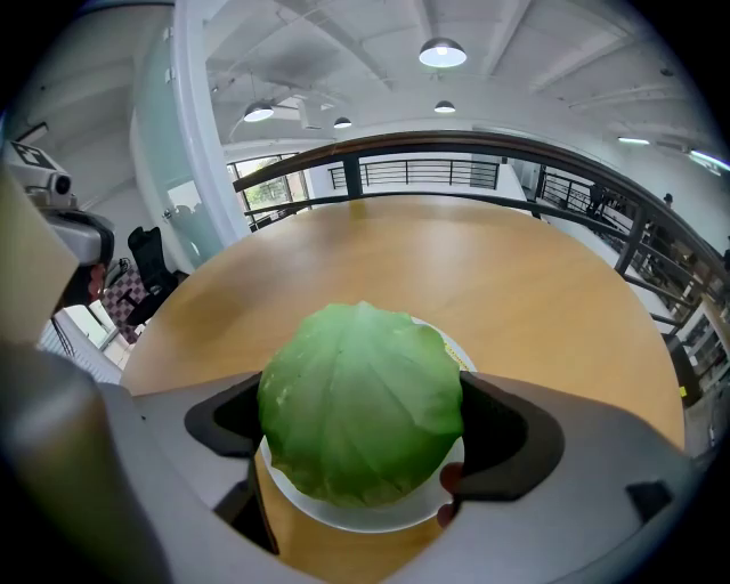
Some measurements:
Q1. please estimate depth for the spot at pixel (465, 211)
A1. 39.6cm

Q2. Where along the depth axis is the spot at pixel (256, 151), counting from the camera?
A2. 352.2cm

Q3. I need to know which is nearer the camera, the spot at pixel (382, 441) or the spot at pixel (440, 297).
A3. the spot at pixel (382, 441)

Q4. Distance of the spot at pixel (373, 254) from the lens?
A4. 27.1cm

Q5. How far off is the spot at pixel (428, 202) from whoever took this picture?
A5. 48.7cm

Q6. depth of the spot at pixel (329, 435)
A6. 6.0cm

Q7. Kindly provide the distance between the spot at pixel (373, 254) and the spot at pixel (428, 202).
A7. 35.7cm

